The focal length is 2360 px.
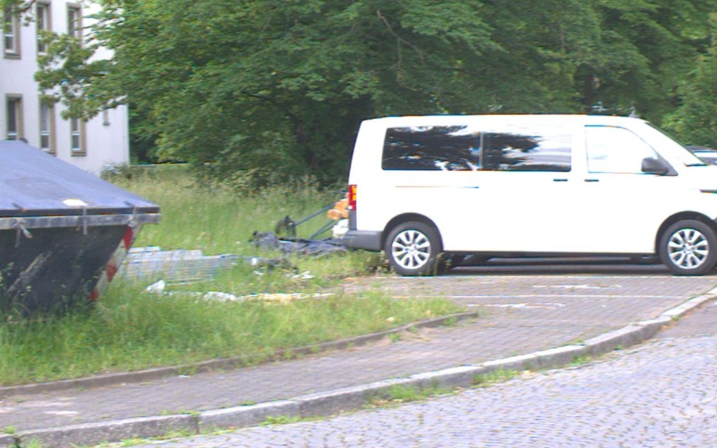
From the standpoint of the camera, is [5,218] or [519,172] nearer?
[5,218]

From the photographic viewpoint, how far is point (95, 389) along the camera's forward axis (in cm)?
1560

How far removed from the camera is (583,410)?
13675 millimetres

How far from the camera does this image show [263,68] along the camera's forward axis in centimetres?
4566

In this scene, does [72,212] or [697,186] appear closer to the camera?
[72,212]

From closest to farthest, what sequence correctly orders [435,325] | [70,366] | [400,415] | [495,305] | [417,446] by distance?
[417,446] < [400,415] < [70,366] < [435,325] < [495,305]

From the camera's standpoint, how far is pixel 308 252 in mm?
30562

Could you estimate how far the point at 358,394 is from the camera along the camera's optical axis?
49.6ft

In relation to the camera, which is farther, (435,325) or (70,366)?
(435,325)

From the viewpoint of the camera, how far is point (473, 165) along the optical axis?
1175 inches

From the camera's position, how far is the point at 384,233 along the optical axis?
2923 centimetres

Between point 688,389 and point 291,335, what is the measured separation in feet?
12.8

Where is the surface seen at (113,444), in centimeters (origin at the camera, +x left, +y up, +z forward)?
(141, -126, 1358)

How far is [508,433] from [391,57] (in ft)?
108

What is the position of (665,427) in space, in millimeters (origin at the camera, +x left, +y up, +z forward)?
(-1639, -1080, 12656)

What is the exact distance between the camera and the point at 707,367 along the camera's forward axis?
16.4 m

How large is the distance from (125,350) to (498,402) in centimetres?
292

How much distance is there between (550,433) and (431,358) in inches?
193

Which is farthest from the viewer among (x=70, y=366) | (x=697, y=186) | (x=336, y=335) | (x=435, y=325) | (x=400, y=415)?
(x=697, y=186)

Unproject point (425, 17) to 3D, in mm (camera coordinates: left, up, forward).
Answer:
(-1225, 3754, 43138)

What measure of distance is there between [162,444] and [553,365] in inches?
170

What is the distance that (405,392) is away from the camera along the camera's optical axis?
15.3 meters

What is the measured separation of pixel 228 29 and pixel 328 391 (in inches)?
1313
